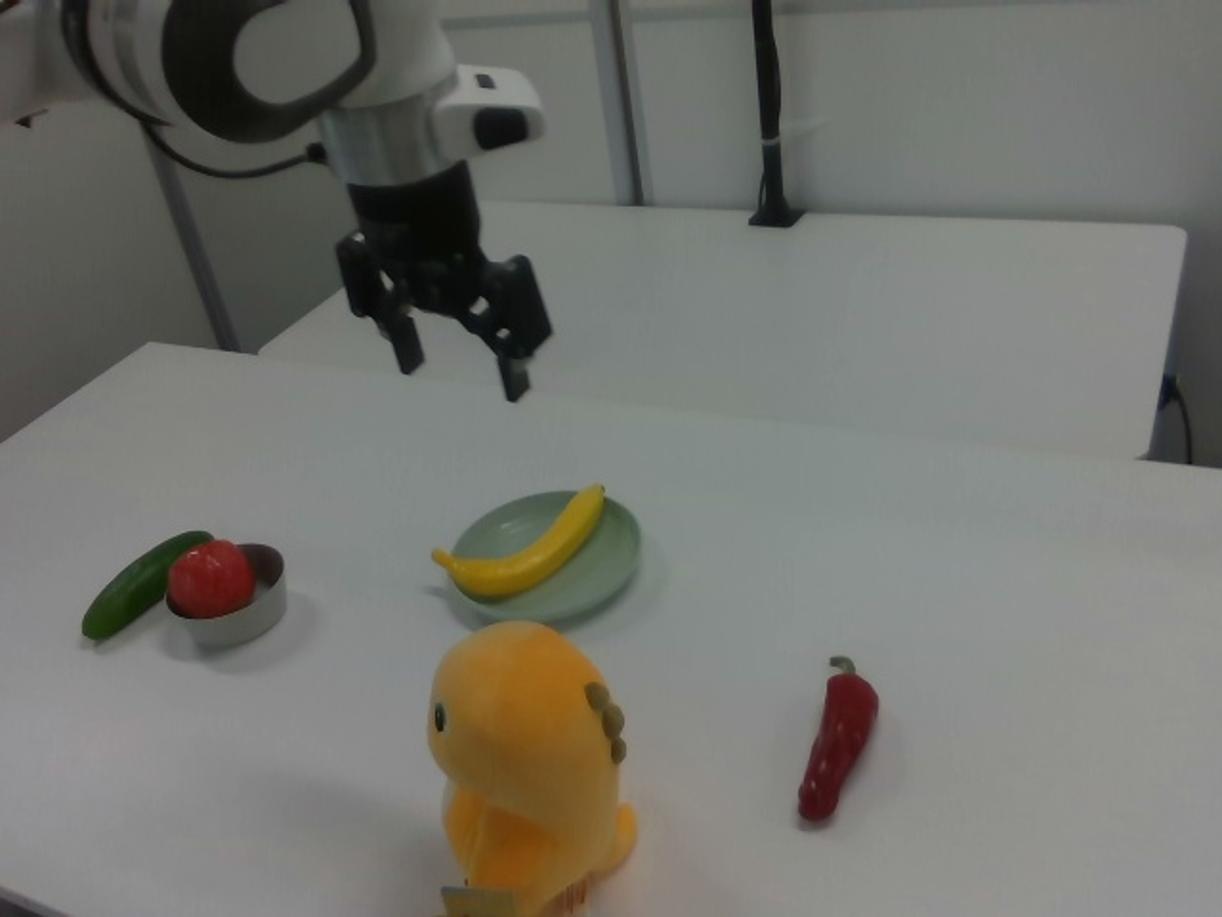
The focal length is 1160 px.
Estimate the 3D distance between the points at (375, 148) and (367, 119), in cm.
1.7
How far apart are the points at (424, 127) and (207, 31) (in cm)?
14.0
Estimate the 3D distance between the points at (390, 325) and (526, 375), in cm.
10.3
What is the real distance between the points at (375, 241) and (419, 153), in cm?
7.1
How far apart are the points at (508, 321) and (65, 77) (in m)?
0.277
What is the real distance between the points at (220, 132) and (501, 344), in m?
0.228
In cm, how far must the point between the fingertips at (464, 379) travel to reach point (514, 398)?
5.0
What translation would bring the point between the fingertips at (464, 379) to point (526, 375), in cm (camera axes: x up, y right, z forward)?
0.0, 4.5, -3.8
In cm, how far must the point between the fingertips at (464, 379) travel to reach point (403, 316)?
6.1
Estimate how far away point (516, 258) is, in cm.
71.7
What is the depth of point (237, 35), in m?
0.543
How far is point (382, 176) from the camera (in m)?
0.662
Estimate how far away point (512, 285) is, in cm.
71.0
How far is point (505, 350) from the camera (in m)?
0.745
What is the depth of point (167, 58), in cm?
54.3
